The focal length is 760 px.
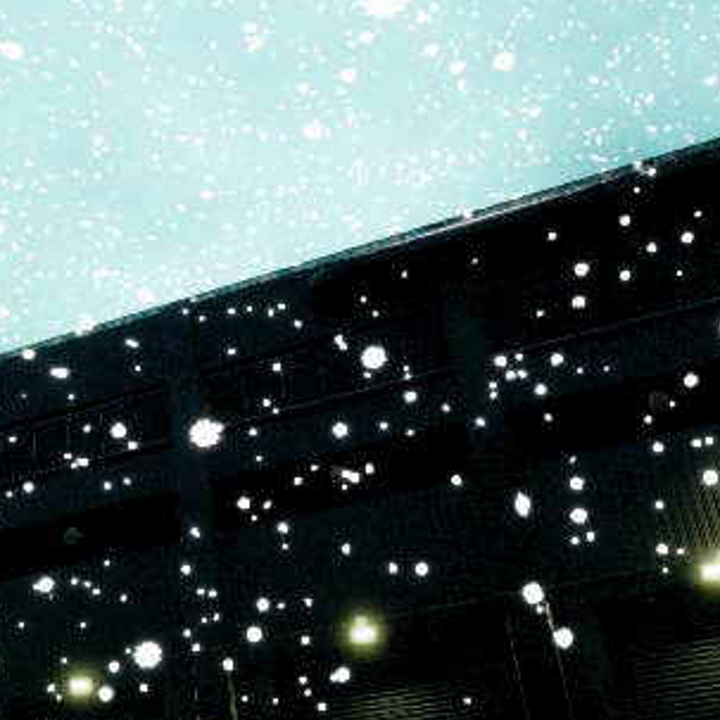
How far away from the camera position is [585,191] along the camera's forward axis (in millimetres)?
19186

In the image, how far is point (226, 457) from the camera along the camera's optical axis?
20.6 meters

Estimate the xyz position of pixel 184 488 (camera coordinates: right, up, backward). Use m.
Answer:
(-4.80, -3.62, -20.33)

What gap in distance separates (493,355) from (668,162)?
236 inches

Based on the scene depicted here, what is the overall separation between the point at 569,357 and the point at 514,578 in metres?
5.66

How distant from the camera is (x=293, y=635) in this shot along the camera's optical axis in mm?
17971

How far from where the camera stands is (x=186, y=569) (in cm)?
1242

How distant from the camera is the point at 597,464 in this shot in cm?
1791

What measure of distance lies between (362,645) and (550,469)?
6.26 m

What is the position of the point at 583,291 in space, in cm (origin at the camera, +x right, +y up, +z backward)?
(564, 156, -1980)

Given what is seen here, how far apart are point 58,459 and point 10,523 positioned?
230 centimetres

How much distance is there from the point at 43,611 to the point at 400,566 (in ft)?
33.6

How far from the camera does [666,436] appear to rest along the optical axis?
699 inches

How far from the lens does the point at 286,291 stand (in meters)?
22.0

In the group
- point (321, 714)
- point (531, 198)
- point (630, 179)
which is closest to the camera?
point (321, 714)

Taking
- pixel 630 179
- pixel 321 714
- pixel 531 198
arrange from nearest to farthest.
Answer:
pixel 321 714, pixel 630 179, pixel 531 198

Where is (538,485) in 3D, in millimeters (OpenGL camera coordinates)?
(4273, -3149, -18080)

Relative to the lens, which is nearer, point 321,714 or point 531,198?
point 321,714

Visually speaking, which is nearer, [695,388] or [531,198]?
[695,388]

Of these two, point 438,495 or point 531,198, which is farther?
point 531,198

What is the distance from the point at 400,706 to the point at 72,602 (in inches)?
376

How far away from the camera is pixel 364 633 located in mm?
17627

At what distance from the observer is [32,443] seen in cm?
2264
